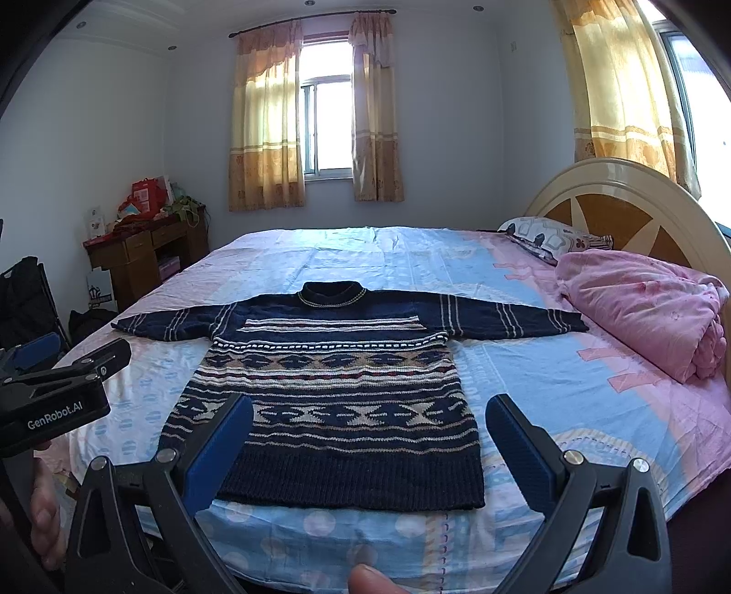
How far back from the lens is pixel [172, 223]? It's 1.844 m away.
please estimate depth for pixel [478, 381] Maybe 0.413 m.
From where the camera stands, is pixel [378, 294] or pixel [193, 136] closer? Pixel [378, 294].
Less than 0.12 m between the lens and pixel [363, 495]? no
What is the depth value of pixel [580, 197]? Maybe 1.044 m.
